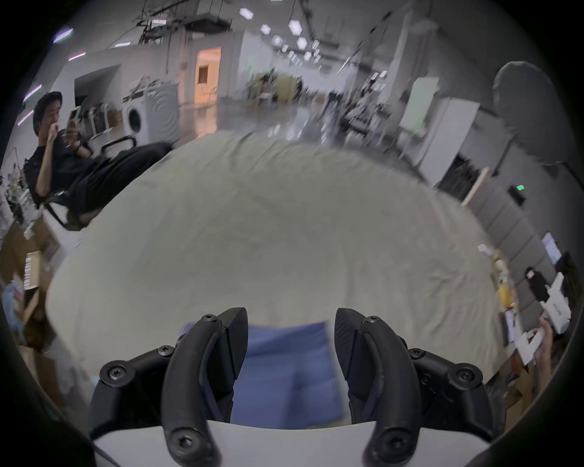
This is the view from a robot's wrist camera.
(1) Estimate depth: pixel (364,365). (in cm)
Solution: It's roughly 6.1 cm from the lens.
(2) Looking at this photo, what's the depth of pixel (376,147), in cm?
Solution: Close to 327.5 cm.
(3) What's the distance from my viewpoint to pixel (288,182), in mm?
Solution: 528 mm from the camera.
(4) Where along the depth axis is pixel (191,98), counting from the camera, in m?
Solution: Its depth is about 4.496 m.
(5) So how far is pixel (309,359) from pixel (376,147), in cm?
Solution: I get 416.4 cm.
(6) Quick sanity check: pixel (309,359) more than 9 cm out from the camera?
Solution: yes
